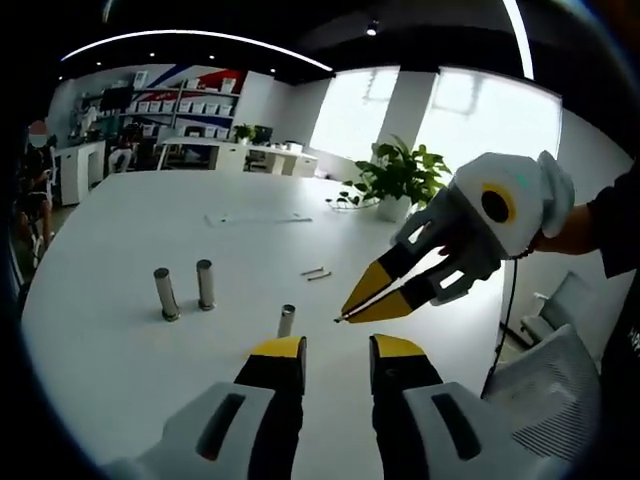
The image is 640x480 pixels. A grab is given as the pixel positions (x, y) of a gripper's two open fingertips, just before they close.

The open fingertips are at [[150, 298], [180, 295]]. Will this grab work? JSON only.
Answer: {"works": true}

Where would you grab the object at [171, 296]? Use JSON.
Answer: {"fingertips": [[147, 287], [187, 294]]}

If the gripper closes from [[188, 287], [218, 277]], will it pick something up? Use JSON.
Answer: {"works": true}

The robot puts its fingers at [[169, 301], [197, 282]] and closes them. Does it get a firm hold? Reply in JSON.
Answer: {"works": false, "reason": "finger_hits_object"}

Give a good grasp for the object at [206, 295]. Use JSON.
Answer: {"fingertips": [[193, 294], [218, 275]]}

